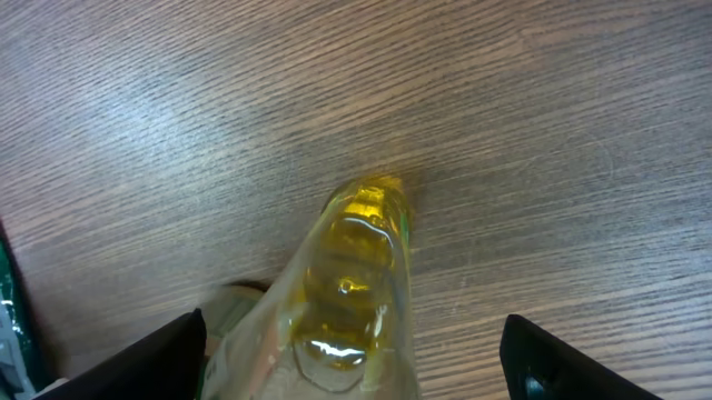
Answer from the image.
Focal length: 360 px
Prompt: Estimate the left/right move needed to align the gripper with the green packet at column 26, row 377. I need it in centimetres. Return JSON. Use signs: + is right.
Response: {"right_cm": -21.5}

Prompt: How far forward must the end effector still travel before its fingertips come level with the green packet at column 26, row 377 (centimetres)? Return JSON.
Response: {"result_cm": 9.3}

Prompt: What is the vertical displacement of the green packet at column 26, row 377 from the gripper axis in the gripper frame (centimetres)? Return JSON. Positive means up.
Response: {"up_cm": -13.4}

